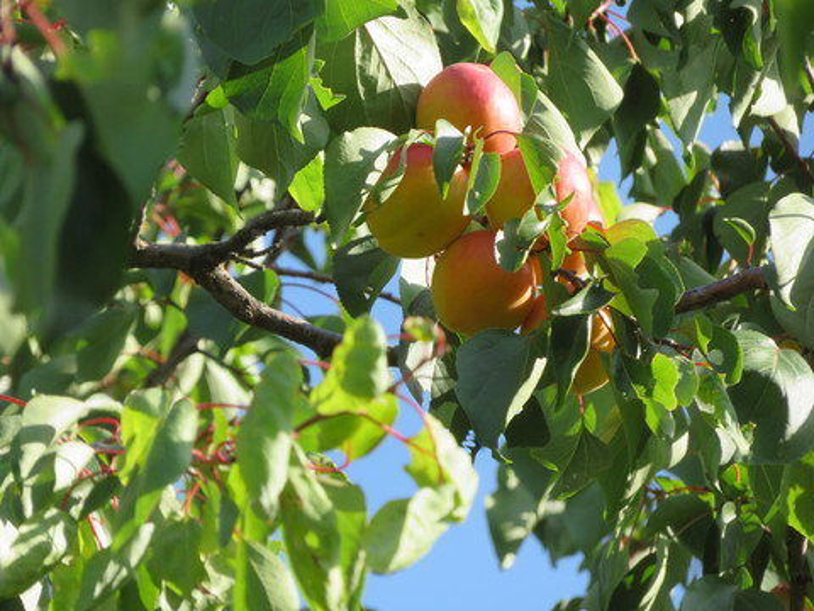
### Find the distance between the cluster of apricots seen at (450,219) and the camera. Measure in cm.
Roughly 66.2 centimetres.

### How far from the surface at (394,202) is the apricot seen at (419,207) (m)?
Roughly 0.010 metres.

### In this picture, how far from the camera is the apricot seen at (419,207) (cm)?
Roughly 65.7 centimetres.

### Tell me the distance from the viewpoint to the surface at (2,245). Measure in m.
Roughly 0.393 metres.

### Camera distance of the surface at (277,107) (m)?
Roughly 0.647 metres.

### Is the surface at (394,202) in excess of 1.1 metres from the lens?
No.

